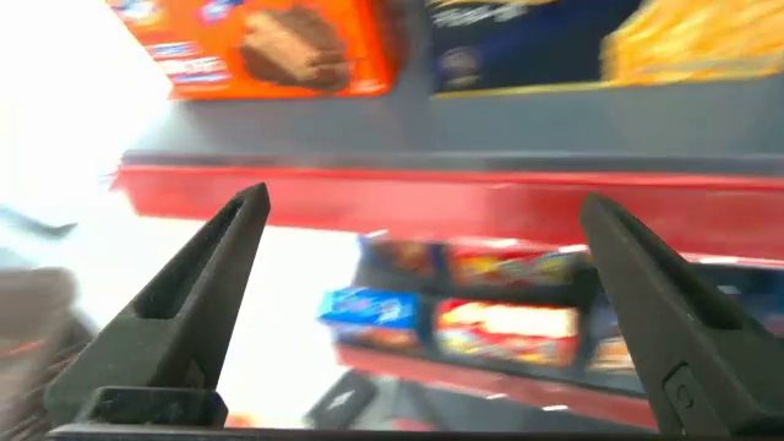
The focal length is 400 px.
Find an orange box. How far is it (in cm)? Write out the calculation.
Position in the image: (235, 48)
Edge pixels: (146, 49), (406, 49)
Size in pixels = 406 - 146 = 260 px
Physical size ≈ 16.4 cm
Depth = focal length · physical size / size in pixels = 400 · 16.4 / 260 = 25.2 cm
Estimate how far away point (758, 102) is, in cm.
16.8
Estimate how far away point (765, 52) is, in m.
0.165
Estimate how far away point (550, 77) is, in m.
0.195
